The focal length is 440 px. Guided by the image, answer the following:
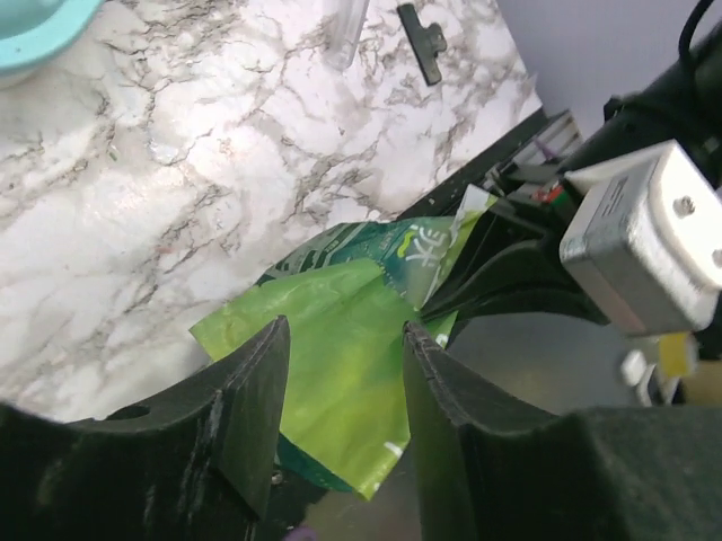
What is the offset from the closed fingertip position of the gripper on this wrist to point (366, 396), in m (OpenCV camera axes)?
(0.007, 0.047, 0.091)

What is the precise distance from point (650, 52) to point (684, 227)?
27.03 inches

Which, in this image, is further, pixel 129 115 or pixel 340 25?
pixel 340 25

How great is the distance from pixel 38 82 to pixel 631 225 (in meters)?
0.371

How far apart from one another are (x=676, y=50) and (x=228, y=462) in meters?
0.792

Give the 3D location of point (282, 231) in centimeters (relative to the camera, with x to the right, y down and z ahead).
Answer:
(-7.5, -4.1, 40.5)

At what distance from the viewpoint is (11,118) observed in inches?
11.49

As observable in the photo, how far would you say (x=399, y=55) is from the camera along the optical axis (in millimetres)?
530

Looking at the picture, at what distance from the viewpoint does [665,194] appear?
123mm

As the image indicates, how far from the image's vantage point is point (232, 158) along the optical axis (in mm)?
384

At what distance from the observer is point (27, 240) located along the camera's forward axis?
28.9 cm

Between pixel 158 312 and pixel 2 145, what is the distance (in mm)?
147

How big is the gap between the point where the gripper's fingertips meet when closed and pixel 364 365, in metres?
0.112

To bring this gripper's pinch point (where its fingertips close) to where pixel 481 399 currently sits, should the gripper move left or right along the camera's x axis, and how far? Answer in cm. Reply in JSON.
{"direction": "right", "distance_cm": 2.8}

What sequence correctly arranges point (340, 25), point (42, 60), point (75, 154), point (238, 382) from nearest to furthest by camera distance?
point (238, 382)
point (42, 60)
point (75, 154)
point (340, 25)

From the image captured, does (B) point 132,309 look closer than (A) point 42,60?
No

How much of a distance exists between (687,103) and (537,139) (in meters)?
0.543

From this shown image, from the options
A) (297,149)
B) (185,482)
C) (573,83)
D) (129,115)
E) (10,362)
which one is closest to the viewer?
(185,482)

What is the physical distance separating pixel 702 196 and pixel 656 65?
67.4cm

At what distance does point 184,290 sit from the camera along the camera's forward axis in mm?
345

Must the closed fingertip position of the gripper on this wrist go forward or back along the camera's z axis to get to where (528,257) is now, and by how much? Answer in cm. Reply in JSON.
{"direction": "forward", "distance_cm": 4.4}

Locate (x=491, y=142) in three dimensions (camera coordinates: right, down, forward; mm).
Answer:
(180, -188, 622)

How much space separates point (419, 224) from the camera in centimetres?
31.8

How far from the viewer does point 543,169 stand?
0.700 feet

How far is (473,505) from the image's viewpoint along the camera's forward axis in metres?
0.061

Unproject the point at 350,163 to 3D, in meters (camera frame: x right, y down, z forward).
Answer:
(-0.014, -0.117, 0.462)

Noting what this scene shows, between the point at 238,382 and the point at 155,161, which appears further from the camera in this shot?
the point at 155,161
